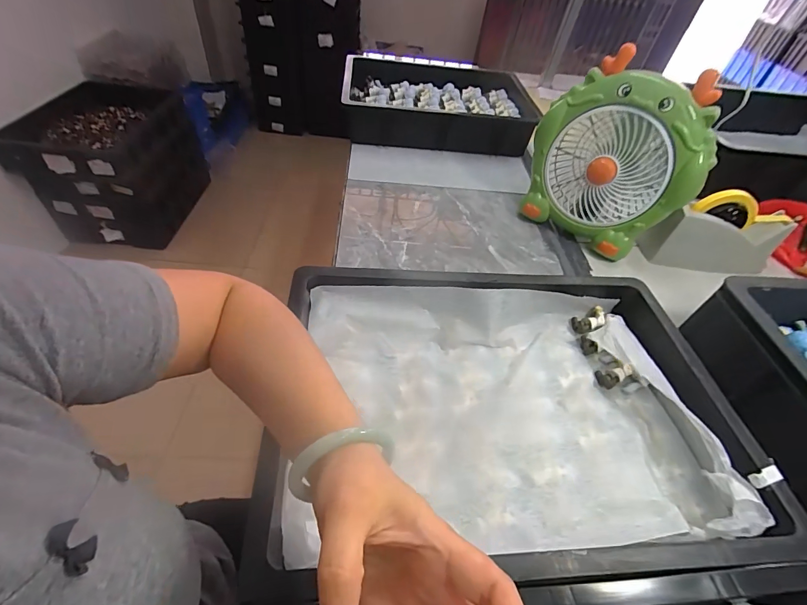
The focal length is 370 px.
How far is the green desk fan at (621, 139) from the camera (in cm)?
62.5
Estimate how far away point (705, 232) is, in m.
0.611
